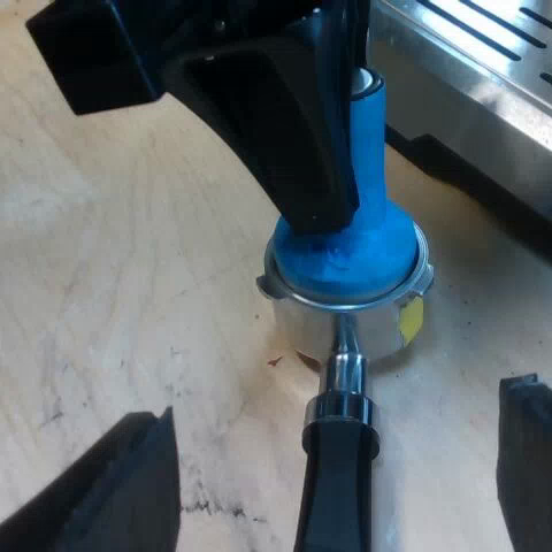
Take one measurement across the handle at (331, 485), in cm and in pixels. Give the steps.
True span ≈ 2.0 cm
Endpoints: (305, 484), (370, 488)
Span in the image = √((370 - 305)² + (488 - 484)²) = 65 px
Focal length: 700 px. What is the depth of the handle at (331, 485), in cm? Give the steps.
Depth = focal length × true span / span in the image = 700 × 2.0 / 65 = 21.5 cm
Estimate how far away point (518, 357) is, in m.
0.270
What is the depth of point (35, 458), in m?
0.250
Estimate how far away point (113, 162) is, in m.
0.353
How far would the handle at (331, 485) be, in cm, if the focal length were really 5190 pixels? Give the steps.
Depth = focal length × true span / span in the image = 5190 × 2.0 / 65 = 159.7 cm
